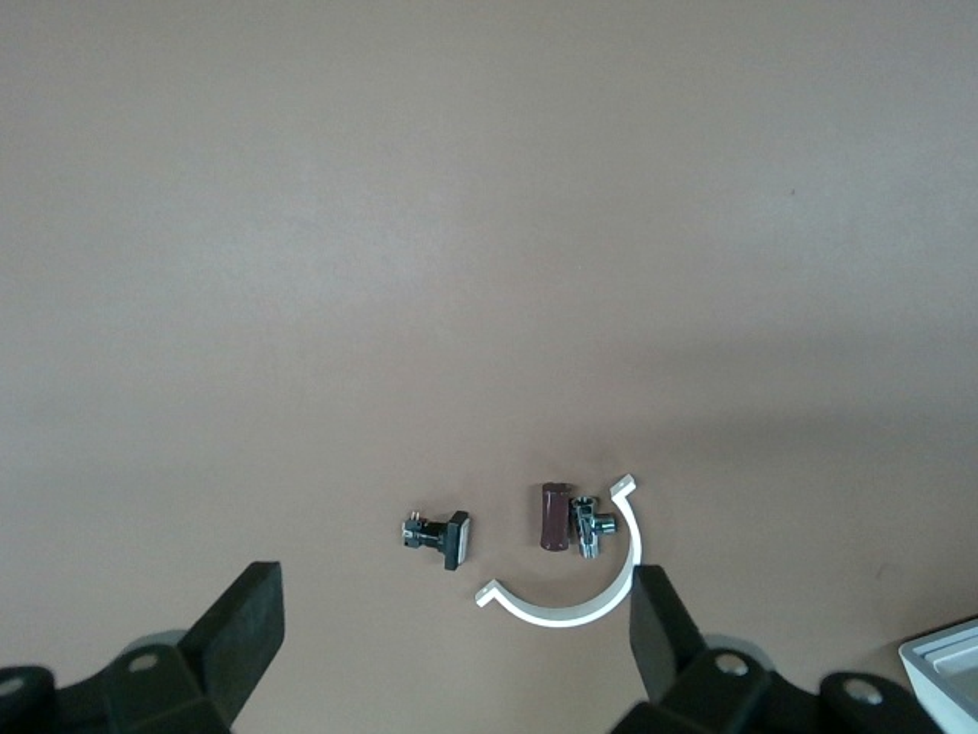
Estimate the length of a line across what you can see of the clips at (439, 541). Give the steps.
Physical size ≈ 6.4 cm
Opposite edges: (404, 541), (468, 541)
Size in pixels = 468 - 404 = 64 px
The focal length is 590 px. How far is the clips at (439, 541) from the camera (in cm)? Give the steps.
Distance from the camera = focal length · physical size / size in pixels = 590 · 6.4 / 64 = 59.0 cm
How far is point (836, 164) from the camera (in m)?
0.533
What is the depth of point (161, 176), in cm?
56.4
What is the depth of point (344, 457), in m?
0.596
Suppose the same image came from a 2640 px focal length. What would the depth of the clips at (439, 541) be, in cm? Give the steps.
Distance from the camera = focal length · physical size / size in pixels = 2640 · 6.4 / 64 = 264.0 cm
